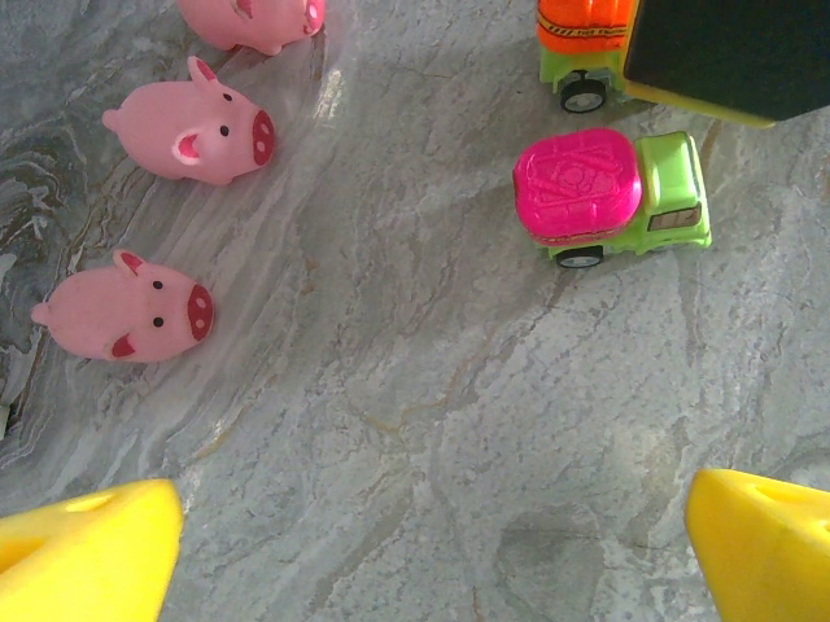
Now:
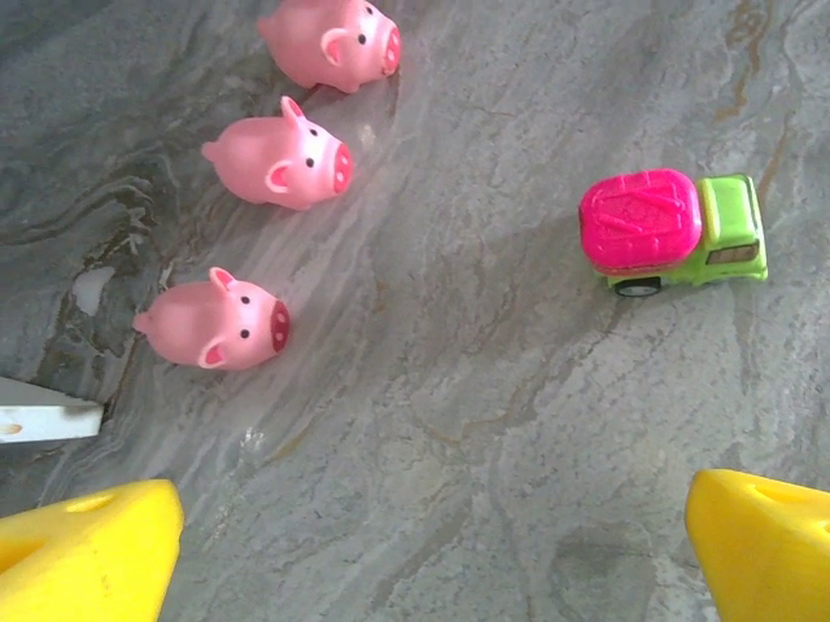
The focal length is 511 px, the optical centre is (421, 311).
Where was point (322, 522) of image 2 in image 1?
[255, 522]
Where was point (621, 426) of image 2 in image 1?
[566, 405]
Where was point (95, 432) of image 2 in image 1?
[2, 436]
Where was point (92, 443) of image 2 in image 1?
[0, 449]
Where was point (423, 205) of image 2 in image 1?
[353, 176]
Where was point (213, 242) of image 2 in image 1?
[126, 223]
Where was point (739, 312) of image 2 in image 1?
[684, 281]
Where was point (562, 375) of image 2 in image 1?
[503, 353]
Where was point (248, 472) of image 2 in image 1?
[173, 471]
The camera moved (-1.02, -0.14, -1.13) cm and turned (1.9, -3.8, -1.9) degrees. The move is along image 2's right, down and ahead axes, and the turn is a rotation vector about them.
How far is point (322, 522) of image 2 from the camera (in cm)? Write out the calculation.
In image 1: (255, 522)
Lens distortion: small
Without the rotation = (255, 522) rotated by (-1.9, 3.8, 1.9) degrees = (283, 533)
Disparity in x = 283 - 322 = -39 px
Pixels from centre = 283 - 421 = -138 px
Depth = (focal length × move right - pixels from centre × move ahead) / disparity = (511 × (-1.02) - (-138) × (-1.13)) / (-39) = (-521.22 - 155.94) / (-39) = -677.16 / (-39) = 17.4 cm
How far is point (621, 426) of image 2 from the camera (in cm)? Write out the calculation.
In image 1: (566, 405)
Lens distortion: small
Without the rotation = (566, 405) rotated by (-1.9, 3.8, 1.9) degrees = (601, 430)
Disparity in x = 601 - 621 = -20 px
Pixels from centre = 601 - 421 = 180 px
Depth = (focal length × move right - pixels from centre × move ahead) / disparity = (511 × (-1.02) - 180 × (-1.13)) / (-20) = (-521.22 - (-203.4)) / (-20) = -317.82 / (-20) = 15.9 cm
